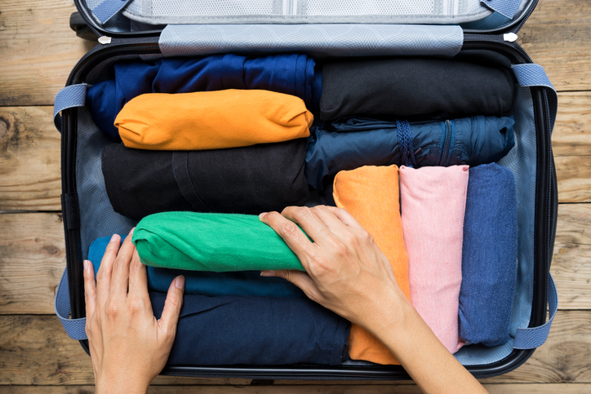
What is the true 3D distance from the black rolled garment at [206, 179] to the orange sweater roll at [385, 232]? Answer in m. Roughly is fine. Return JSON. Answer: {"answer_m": 0.23}
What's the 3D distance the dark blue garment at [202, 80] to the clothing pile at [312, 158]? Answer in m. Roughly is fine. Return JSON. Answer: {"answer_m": 0.17}
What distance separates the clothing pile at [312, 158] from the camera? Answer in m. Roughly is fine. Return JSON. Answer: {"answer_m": 0.52}
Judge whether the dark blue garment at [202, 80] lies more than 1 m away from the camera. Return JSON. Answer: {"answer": false}
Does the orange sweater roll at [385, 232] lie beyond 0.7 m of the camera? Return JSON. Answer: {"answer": false}
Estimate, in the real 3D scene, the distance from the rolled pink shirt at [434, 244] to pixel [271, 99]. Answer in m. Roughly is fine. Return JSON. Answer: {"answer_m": 0.27}
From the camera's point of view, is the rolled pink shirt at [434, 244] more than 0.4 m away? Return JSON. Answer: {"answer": true}
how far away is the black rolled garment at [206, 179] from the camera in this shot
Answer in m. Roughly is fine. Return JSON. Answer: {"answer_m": 0.50}
